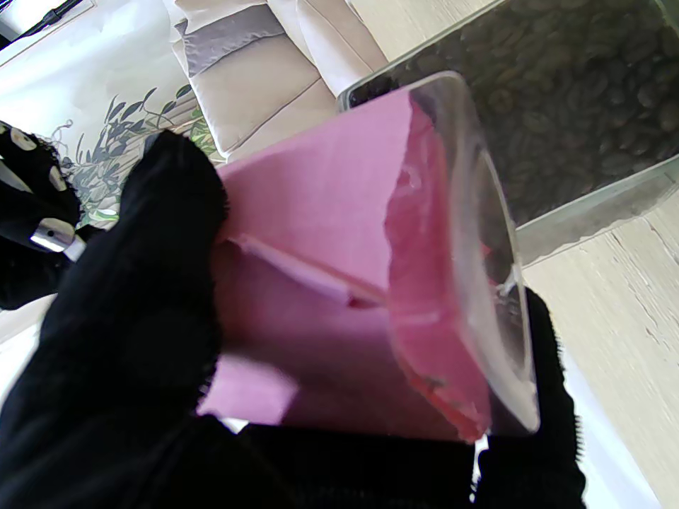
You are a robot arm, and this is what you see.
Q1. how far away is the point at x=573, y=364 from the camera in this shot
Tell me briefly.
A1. The point at x=573, y=364 is at a depth of 46.0 cm.

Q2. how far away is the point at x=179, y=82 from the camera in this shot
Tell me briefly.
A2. The point at x=179, y=82 is at a depth of 71.7 cm.

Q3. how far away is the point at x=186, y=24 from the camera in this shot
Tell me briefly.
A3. The point at x=186, y=24 is at a depth of 81.5 cm.

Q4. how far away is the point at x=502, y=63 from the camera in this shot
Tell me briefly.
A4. The point at x=502, y=63 is at a depth of 14.7 cm.

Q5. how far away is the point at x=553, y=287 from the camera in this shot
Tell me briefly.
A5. The point at x=553, y=287 is at a depth of 40.7 cm.

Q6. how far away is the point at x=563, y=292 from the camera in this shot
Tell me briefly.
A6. The point at x=563, y=292 is at a depth of 38.8 cm.

